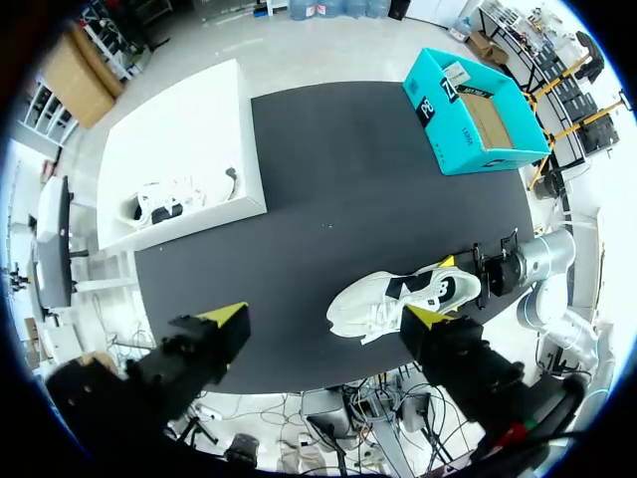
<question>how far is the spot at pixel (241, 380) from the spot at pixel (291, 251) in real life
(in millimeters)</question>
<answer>Approx. 328 mm</answer>
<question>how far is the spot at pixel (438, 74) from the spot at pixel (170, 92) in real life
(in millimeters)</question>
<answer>Approx. 565 mm</answer>
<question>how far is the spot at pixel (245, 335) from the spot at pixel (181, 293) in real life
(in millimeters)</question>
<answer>Approx. 399 mm</answer>
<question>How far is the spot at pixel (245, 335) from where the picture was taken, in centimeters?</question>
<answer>Approx. 9.8 cm</answer>
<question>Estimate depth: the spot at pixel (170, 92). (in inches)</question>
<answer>Approx. 10.8 in</answer>
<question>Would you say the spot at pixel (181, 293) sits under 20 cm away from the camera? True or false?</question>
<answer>False</answer>
